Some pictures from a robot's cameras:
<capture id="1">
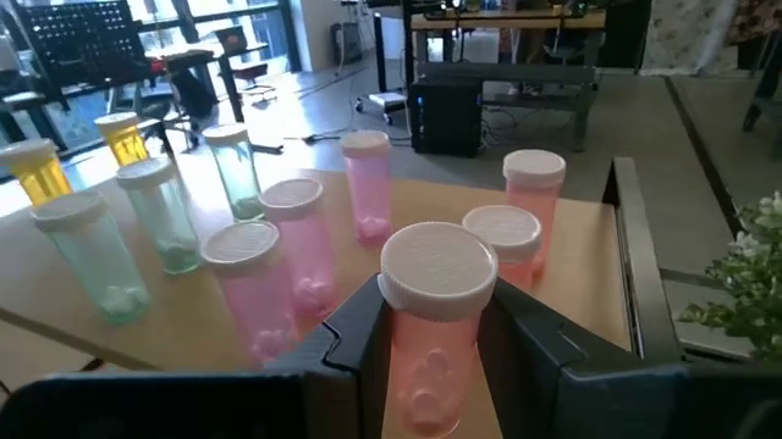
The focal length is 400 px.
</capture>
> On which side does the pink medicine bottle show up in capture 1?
left
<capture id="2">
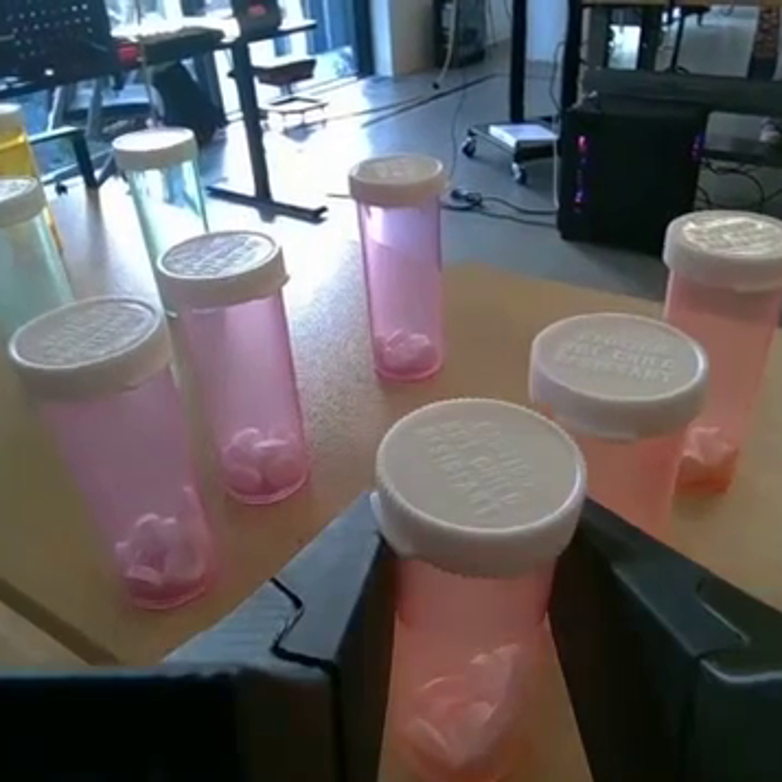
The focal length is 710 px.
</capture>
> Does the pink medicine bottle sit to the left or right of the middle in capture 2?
right
